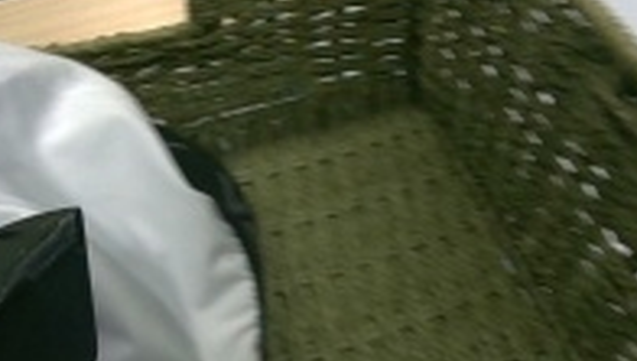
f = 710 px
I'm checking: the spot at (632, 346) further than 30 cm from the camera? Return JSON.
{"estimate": false}
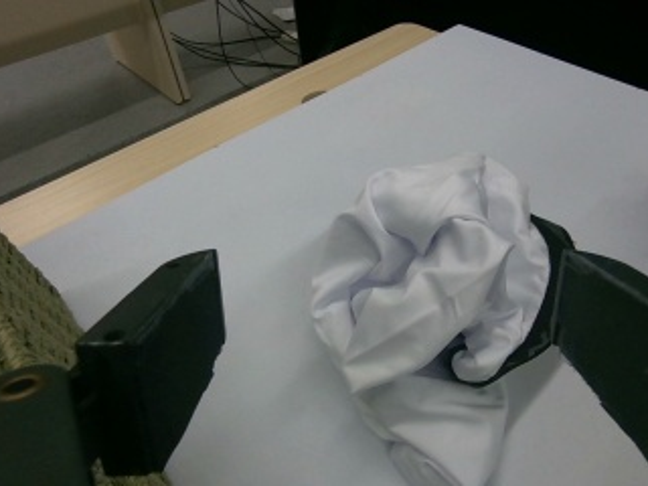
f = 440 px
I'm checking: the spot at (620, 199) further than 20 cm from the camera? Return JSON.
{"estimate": true}
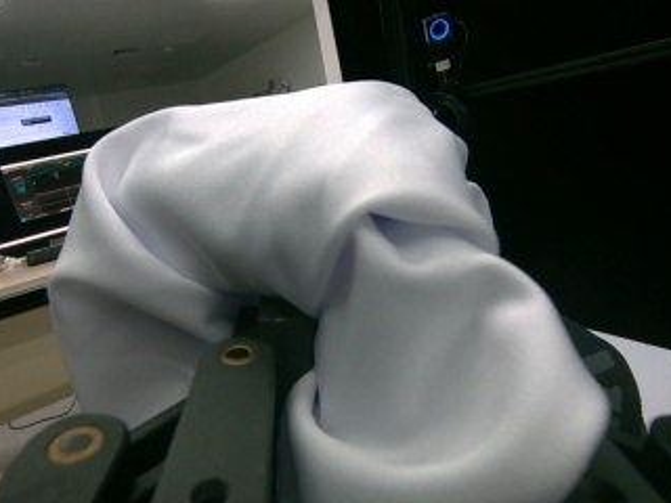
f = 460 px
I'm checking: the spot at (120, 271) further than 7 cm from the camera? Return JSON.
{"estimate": true}
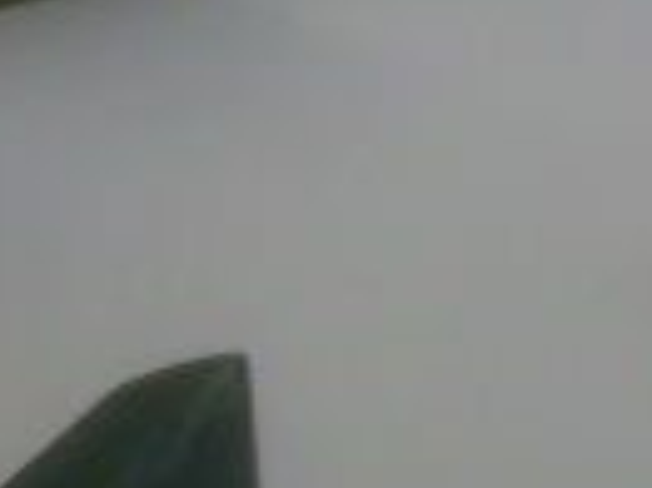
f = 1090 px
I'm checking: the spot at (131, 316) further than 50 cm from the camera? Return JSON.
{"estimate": false}
